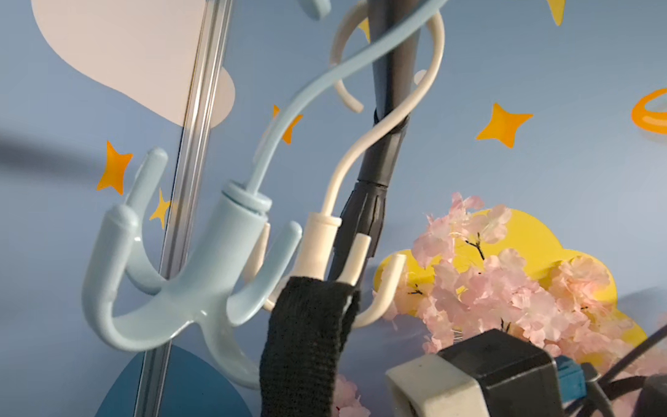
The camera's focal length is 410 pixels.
- Could you estimate how much farther point (24, 291) is from the camera than point (311, 368)?
a) 5.9cm
b) 9.7cm
c) 26.3cm
d) 16.0cm
- c
- nearer the camera? point (295, 371) or point (78, 350)
a) point (295, 371)
b) point (78, 350)
- a
- Which sits further from the lens, point (538, 139) or point (137, 110)?
a) point (137, 110)
b) point (538, 139)
- b
- depth of point (214, 97)
a) 111.7cm
b) 69.4cm
c) 43.1cm
- b
- In the actual world, point (24, 291) is how far from point (137, 110)?
a) 25.8cm
b) 40.8cm
c) 16.4cm
d) 10.3cm
- a
